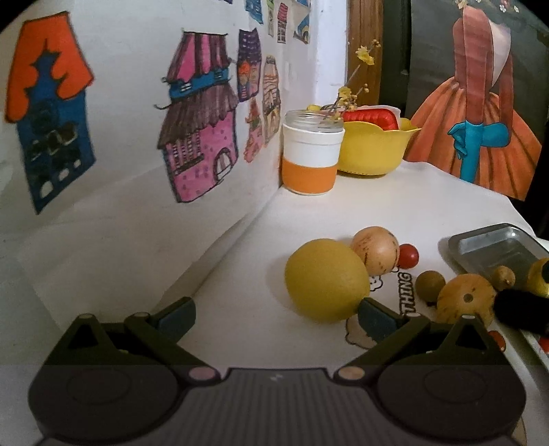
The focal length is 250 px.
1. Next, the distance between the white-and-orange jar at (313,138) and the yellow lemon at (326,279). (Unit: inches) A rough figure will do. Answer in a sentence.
The distance separating the white-and-orange jar at (313,138) and the yellow lemon at (326,279) is roughly 8 in.
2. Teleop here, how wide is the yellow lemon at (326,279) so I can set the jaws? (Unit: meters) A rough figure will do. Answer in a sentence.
The estimated width of the yellow lemon at (326,279) is 0.05 m.
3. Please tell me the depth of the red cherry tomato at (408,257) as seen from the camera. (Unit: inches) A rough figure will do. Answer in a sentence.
The camera is separated from the red cherry tomato at (408,257) by 9 in.
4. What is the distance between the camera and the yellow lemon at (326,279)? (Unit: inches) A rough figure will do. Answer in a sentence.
The camera is separated from the yellow lemon at (326,279) by 6 in.
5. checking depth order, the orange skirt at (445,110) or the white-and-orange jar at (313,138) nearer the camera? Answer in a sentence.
Of the white-and-orange jar at (313,138) and the orange skirt at (445,110), the one nearer the lens is the white-and-orange jar.
